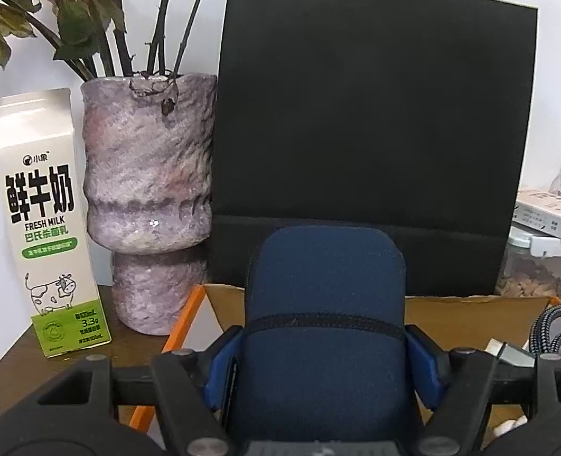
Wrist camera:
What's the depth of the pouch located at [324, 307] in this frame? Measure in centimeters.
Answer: Roughly 13.6 cm from the viewpoint.
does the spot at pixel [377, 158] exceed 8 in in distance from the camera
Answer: yes
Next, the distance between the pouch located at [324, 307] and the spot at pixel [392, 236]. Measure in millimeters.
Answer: Close to 192 mm.
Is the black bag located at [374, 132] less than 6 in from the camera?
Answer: no
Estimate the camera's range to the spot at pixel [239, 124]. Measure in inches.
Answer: It's 11.7 in away.
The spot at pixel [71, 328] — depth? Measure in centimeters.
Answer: The camera is 32.1 cm from the spot at pixel [71, 328].
